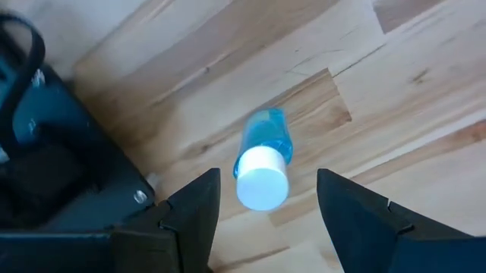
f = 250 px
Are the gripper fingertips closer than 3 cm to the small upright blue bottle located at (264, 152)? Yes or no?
yes

